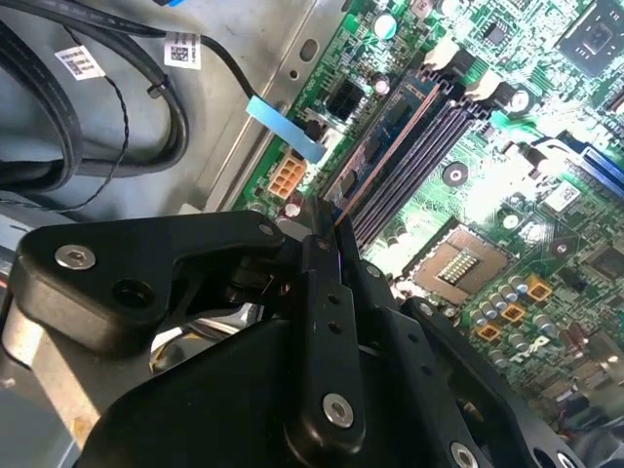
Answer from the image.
distance from camera to the spot at pixel <545, 349>:
24 cm
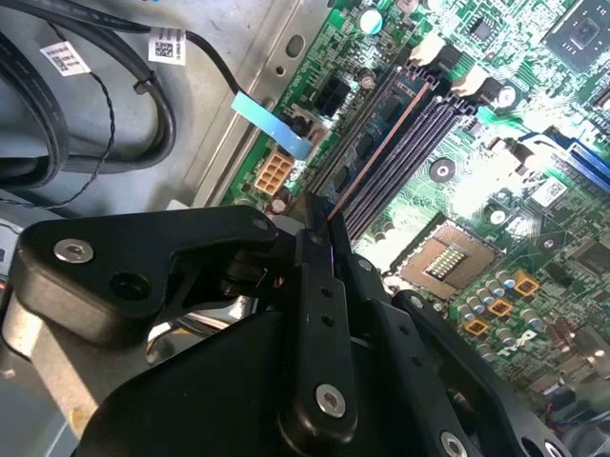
distance from camera to the spot at pixel <107, 319>:
6 cm
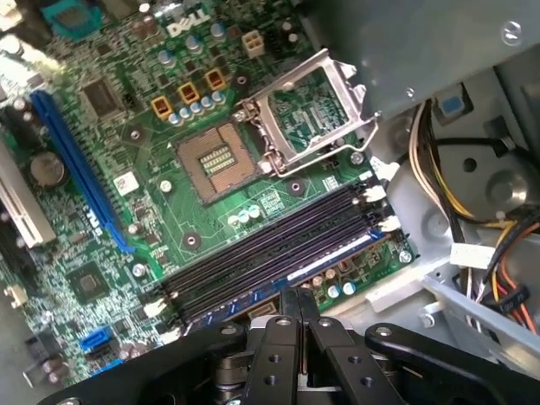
distance from camera to the spot at pixel <157, 395>:
9 cm
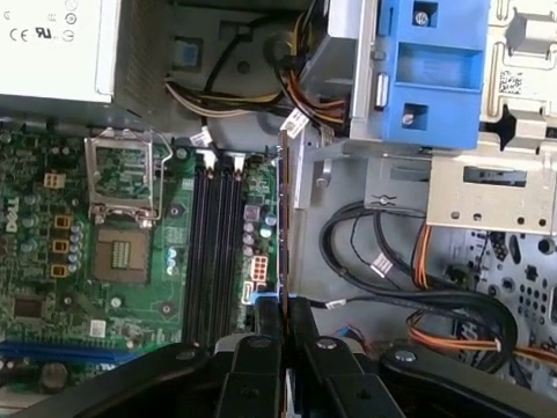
distance from camera to the spot at pixel <43, 268>:
34 cm
